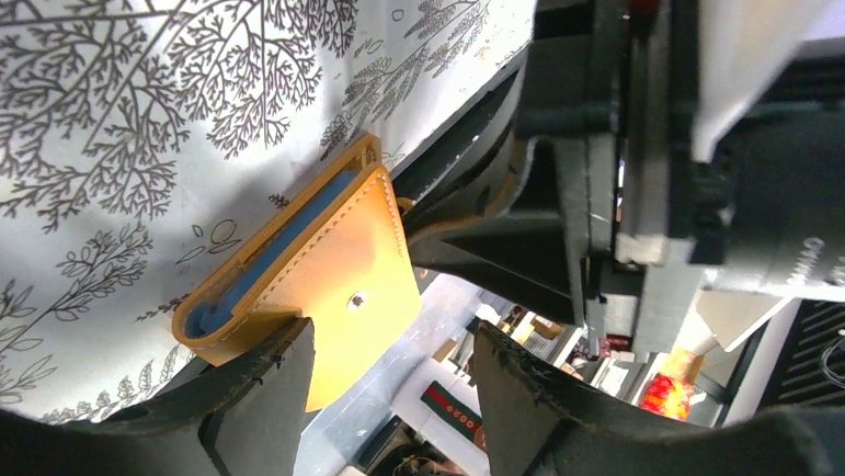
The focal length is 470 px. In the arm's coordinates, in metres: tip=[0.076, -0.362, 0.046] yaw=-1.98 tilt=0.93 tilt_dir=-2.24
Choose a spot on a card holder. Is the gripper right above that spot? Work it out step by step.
Card holder: at (320, 268)
Where the gripper would land: (338, 291)
Error right in the image ≈ -0.003 m
Error up in the image ≈ 0.018 m
Image right, in the arm's axes = (cos(yaw), sin(yaw)) = (cos(-1.98), sin(-1.98)) = (-0.398, -0.917)
Image up, in the arm's axes = (-sin(yaw), cos(yaw)) = (0.917, -0.398)
Move = error right * image right + error up * image up = -0.003 * (-0.398, -0.917) + 0.018 * (0.917, -0.398) = (0.018, -0.004) m
Target = tip + move = (0.076, -0.362) + (0.018, -0.004) = (0.094, -0.366) m
Distance to move = sqrt(0.018^2 + (-0.004)^2) = 0.018 m
Lined up (within 0.02 m)? 0.018 < 0.02, so yes
